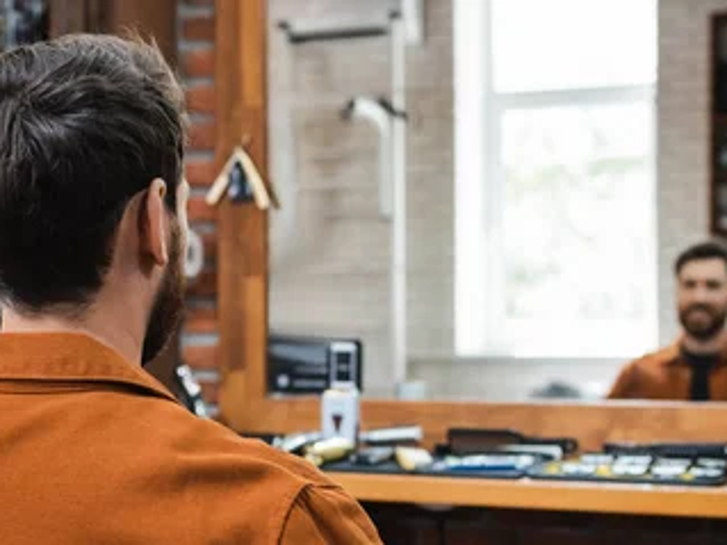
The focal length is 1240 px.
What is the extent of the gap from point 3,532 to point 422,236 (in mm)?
2236

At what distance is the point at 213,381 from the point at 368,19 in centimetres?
98

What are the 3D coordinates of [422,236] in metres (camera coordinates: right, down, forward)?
(0.15, -0.09, 3.08)

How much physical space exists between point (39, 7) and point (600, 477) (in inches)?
65.9

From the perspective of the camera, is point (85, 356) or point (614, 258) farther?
point (614, 258)

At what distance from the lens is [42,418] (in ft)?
3.10

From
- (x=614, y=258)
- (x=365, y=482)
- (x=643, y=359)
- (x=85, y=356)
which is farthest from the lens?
(x=614, y=258)

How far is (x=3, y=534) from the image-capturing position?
90 centimetres

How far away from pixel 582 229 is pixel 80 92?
2384 mm

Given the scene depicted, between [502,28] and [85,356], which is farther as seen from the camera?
[502,28]

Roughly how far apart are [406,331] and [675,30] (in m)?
0.95

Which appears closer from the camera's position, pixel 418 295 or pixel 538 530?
pixel 538 530

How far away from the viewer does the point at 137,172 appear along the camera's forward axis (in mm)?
1003

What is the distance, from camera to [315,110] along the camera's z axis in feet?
9.67

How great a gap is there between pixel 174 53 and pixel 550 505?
1.40 m

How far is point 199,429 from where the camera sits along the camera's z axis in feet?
3.15

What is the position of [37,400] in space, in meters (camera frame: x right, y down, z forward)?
(-0.25, 0.10, 0.97)

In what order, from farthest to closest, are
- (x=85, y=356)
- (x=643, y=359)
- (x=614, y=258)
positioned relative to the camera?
(x=614, y=258)
(x=643, y=359)
(x=85, y=356)

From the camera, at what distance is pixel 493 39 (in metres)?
3.15

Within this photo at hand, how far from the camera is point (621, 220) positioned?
3141 mm

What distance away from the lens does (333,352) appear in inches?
109

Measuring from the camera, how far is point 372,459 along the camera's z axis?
236 cm

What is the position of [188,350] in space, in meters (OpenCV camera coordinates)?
(-0.41, 0.18, 2.88)
